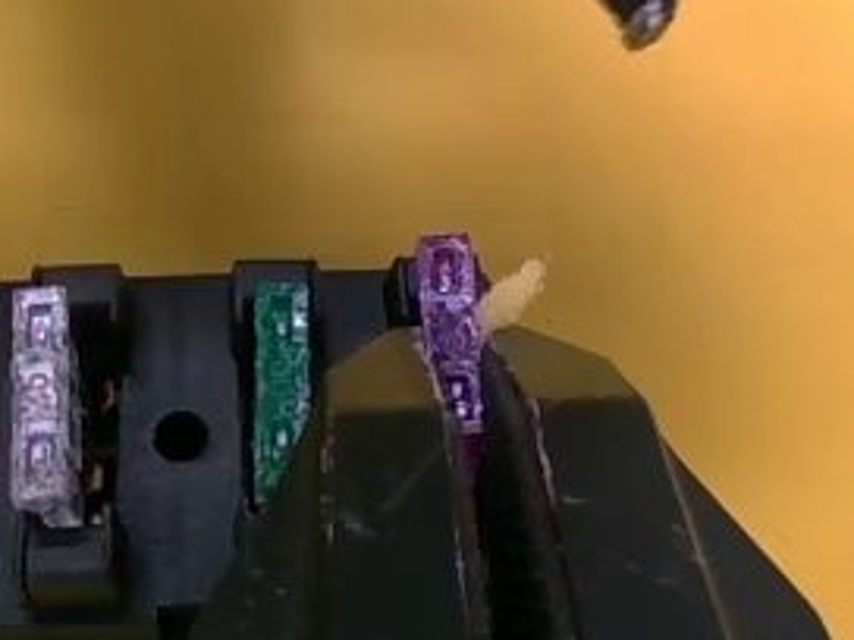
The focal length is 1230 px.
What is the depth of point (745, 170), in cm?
15.7
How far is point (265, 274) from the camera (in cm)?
12.5
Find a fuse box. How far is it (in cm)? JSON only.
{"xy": [76, 538], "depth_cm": 10.9}
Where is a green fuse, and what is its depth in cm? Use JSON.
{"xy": [281, 387], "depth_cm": 11.5}
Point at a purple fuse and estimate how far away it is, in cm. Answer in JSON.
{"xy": [450, 321], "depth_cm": 10.1}
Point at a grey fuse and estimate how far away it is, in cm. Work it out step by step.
Location: (45, 406)
Opposite edges: (47, 287), (47, 525)
Span in pixels = 525 - 287 = 238 px
True span ~ 2.2 cm
Depth = focal length * true span / span in pixels = 1230 * 2.2 / 238 = 11.4 cm
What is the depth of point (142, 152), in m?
0.159
